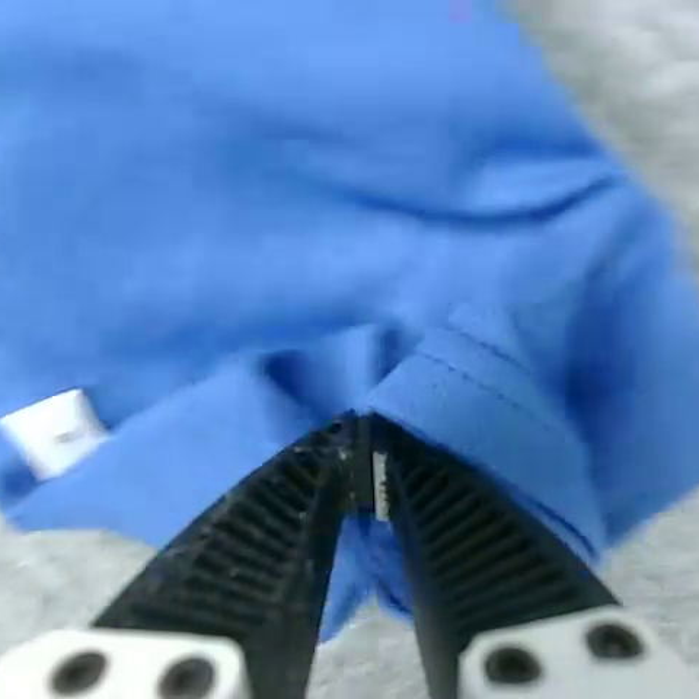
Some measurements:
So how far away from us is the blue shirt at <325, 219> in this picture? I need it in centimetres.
The camera is 14 cm from the blue shirt at <325, 219>.
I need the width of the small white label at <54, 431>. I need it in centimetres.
2 cm wide.
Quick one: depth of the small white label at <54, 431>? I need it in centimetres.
The depth is 15 cm.
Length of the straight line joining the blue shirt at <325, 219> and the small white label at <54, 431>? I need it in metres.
Roughly 0.08 m in a straight line.
